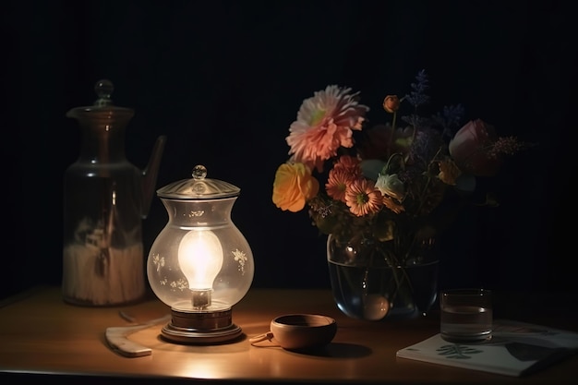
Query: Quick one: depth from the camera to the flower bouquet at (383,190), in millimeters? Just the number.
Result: 1995
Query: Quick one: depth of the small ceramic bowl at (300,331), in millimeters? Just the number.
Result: 1893
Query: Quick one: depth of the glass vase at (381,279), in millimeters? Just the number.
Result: 2059
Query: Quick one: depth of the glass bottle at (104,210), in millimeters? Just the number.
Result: 2197
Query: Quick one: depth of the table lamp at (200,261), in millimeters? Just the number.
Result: 2002
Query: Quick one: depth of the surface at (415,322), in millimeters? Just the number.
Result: 2077
